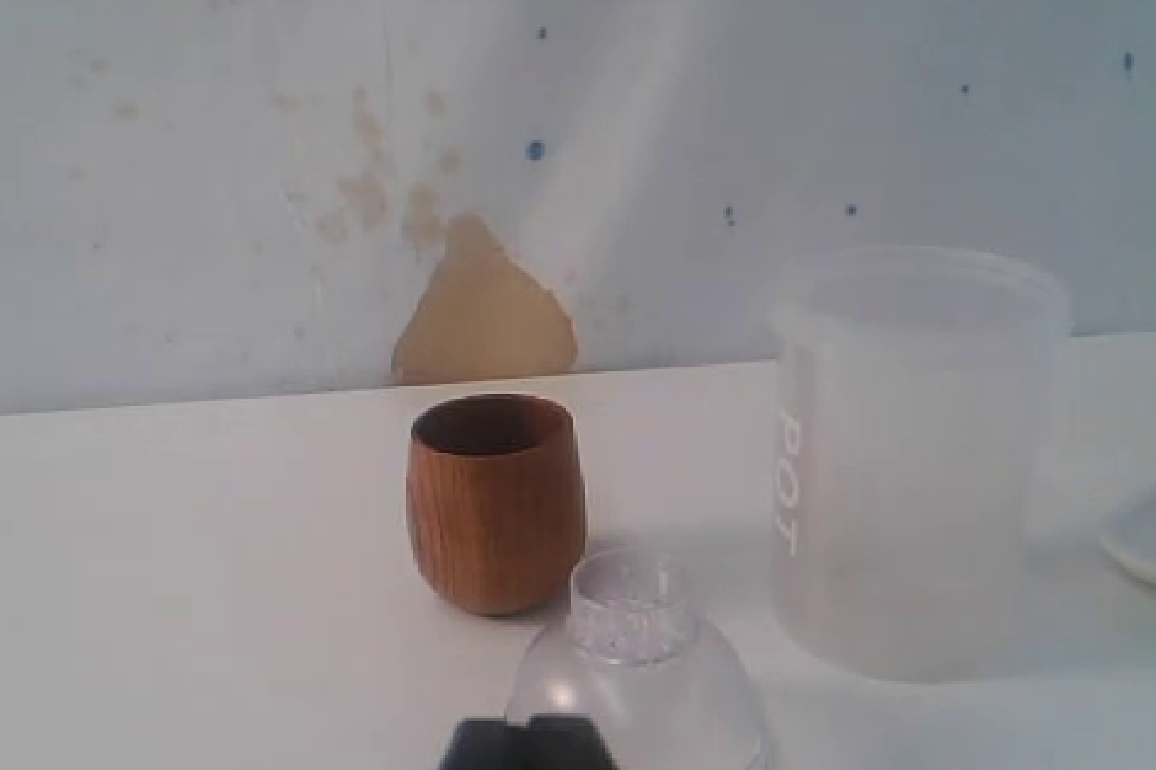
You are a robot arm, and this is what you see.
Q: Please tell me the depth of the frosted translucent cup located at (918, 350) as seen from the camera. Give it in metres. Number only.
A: 0.393
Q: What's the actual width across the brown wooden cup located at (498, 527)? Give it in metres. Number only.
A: 0.073
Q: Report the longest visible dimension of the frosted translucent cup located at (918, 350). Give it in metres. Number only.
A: 0.163
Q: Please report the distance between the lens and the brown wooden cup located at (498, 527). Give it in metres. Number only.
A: 0.476
